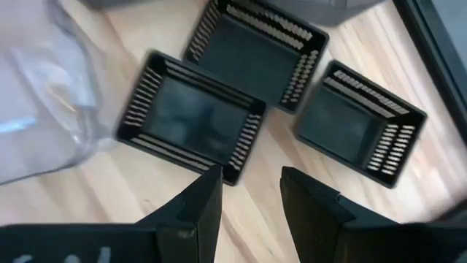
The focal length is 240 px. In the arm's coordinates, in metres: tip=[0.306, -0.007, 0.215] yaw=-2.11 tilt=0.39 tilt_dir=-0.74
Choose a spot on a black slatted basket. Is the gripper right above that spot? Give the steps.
Black slatted basket: at (192, 120)
Going straight down, the gripper lands at: (226, 148)
Gap right in the image ≈ -0.048 m
Gap up in the image ≈ 0.041 m
Image right, in the arm's axes = (cos(yaw), sin(yaw)) = (cos(-2.11), sin(-2.11)) = (-0.513, -0.858)
Image up, in the arm's axes = (-sin(yaw), cos(yaw)) = (0.858, -0.513)
Move = gap right · image right + gap up · image up = -0.048 · (-0.513, -0.858) + 0.041 · (0.858, -0.513) = (0.060, 0.020) m
Goal = tip + move = (0.306, -0.007) + (0.060, 0.020) = (0.366, 0.013) m
Distance to move = √(0.060² + 0.020²) = 0.063 m
Lined up (within 0.02 m)? 0.063 ≥ 0.02, so no
